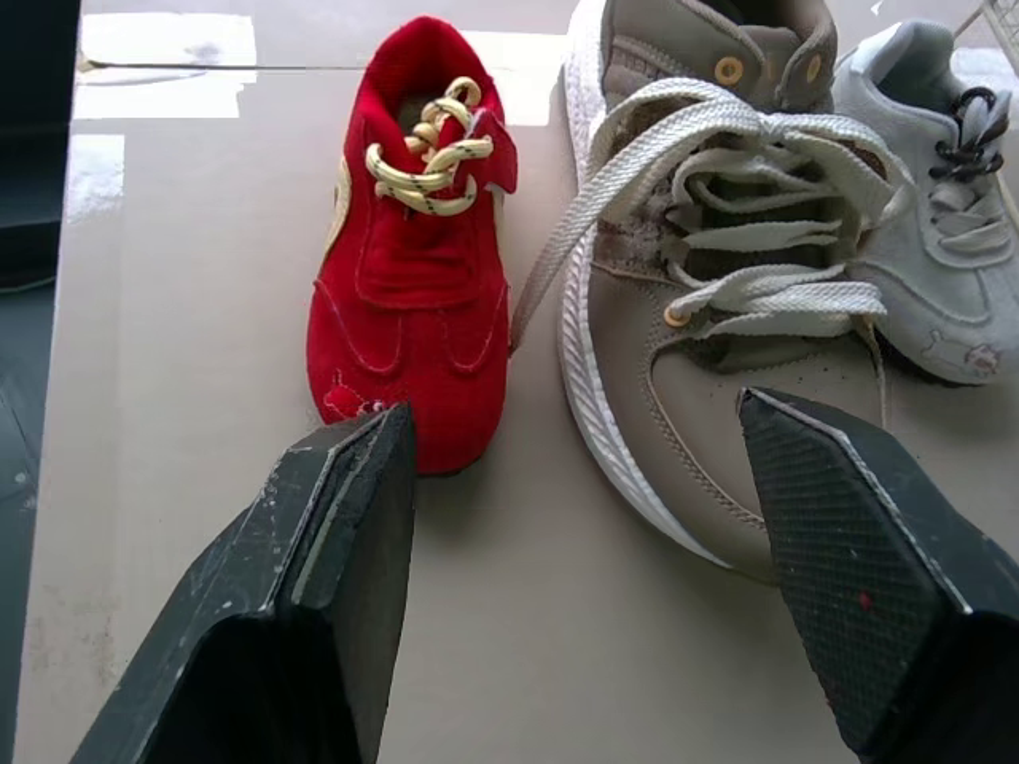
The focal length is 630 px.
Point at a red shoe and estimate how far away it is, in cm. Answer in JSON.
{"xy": [417, 255], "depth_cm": 20.3}
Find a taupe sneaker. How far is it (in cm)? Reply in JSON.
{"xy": [717, 287], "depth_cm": 19.7}
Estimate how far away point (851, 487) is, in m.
0.070
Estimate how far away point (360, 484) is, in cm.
7.1
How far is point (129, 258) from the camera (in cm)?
23.2
